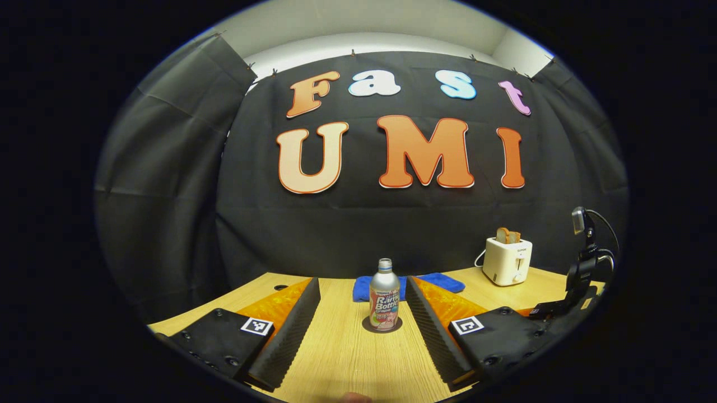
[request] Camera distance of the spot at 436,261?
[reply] 21.7 inches or so.
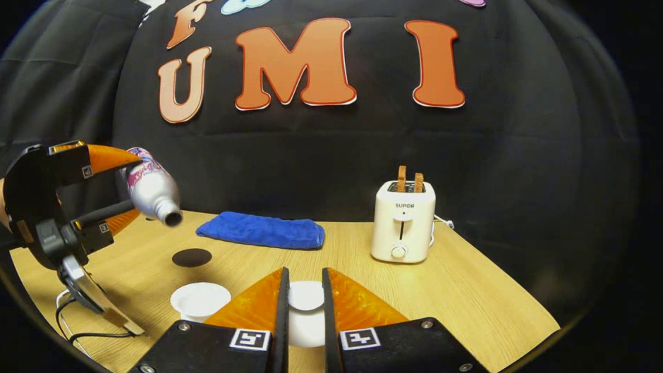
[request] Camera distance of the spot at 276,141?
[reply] 24.9 inches or so.
